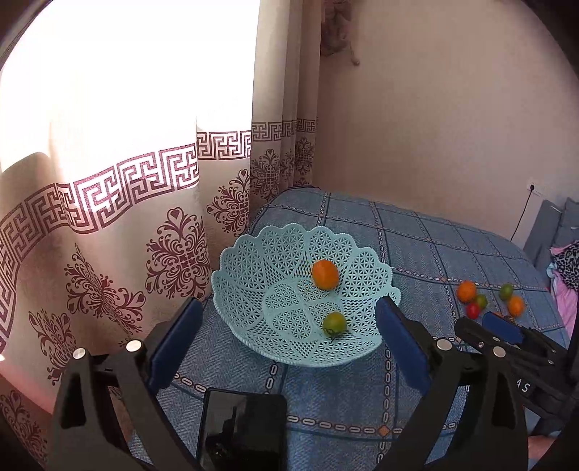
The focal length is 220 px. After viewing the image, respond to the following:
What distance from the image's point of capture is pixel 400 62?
750mm

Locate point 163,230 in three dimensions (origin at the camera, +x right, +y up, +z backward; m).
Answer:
(-0.145, 0.008, -0.233)

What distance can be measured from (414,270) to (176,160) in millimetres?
396

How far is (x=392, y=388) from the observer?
0.595ft

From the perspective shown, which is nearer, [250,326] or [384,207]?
[250,326]

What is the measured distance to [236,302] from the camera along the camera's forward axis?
0.803 ft

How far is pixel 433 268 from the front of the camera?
1.160 feet

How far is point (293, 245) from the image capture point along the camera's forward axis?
0.332m

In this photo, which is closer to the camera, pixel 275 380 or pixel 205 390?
pixel 205 390

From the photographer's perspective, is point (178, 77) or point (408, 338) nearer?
point (408, 338)

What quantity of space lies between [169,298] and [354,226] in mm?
357

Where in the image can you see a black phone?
(242, 428)

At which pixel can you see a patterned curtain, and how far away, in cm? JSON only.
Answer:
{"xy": [127, 217], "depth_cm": 18.1}

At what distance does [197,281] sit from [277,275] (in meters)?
0.116

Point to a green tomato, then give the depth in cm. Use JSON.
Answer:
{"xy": [334, 322], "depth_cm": 22.9}

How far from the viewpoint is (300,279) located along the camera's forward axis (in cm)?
31.4

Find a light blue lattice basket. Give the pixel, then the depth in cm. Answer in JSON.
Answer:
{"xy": [253, 268], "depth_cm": 29.8}

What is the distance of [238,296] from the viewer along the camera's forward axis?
0.256 m

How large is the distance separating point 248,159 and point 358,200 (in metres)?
0.338

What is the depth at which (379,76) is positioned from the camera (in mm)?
828

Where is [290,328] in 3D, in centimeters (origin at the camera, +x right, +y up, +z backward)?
(0.4, -10.5, -24.5)
